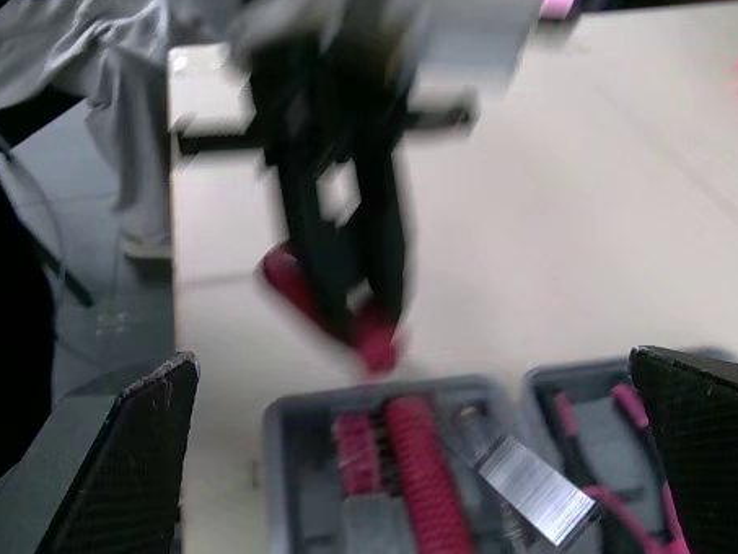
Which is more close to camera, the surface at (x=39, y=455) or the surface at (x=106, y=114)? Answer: surface at (x=39, y=455)
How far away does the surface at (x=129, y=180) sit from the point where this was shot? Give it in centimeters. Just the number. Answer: 130.4
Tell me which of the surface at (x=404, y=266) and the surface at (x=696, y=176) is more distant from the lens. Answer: surface at (x=696, y=176)
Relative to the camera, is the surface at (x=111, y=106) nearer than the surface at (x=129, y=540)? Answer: no
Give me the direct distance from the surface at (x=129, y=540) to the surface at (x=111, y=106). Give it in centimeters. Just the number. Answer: 121.4
